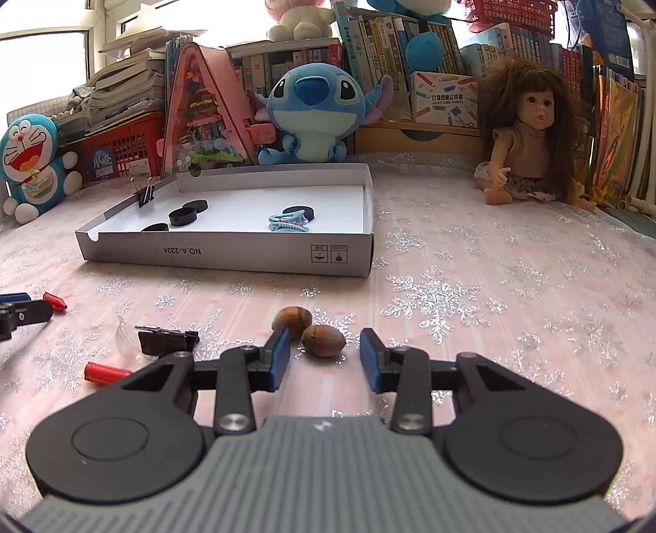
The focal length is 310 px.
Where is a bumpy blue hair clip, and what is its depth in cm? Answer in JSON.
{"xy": [294, 221], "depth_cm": 29.4}
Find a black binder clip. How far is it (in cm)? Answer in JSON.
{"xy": [158, 343], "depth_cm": 15.1}
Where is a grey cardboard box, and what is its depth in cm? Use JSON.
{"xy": [231, 235], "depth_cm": 22.1}
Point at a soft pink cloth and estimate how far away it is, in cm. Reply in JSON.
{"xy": [550, 291], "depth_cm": 19.8}
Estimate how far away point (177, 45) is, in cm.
42.7
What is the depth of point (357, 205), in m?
0.35
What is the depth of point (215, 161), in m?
0.45
